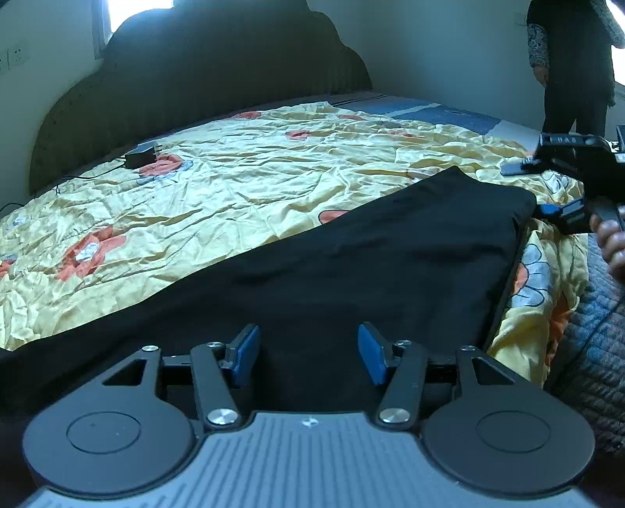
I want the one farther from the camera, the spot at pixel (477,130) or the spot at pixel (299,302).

the spot at pixel (477,130)

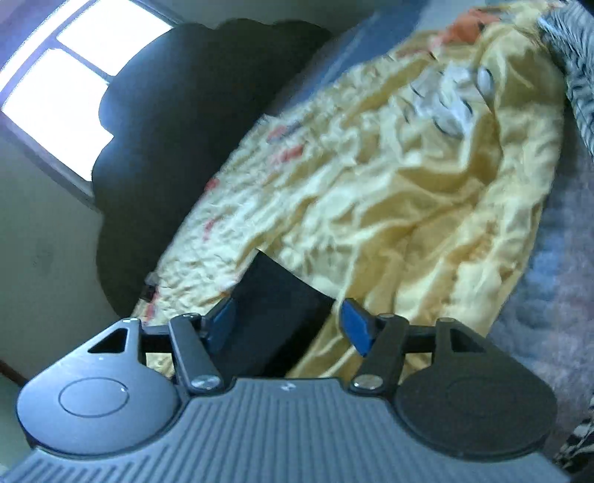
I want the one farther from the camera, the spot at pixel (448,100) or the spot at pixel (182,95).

the spot at pixel (182,95)

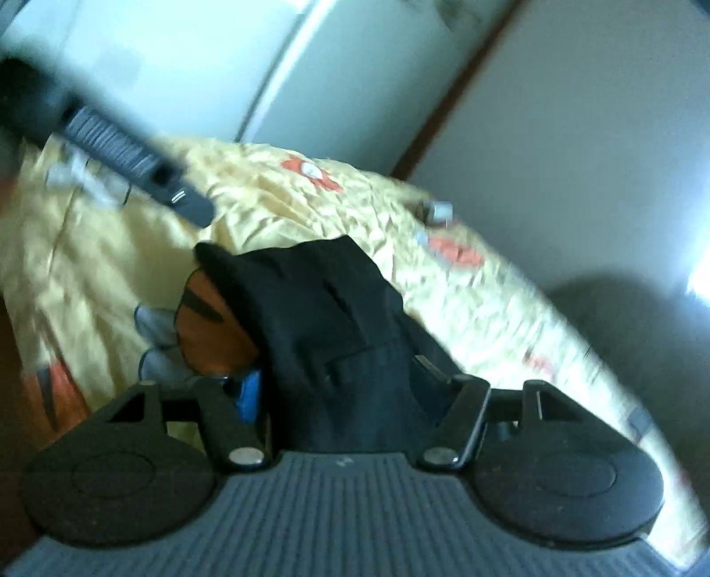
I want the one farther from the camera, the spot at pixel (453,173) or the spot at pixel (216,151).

the spot at pixel (453,173)

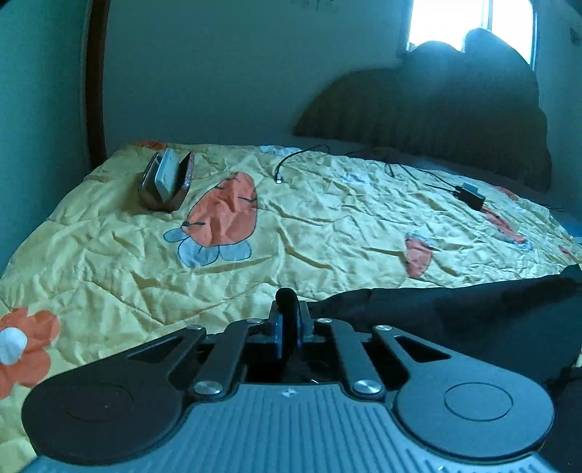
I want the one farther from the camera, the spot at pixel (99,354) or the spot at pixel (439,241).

the spot at pixel (439,241)

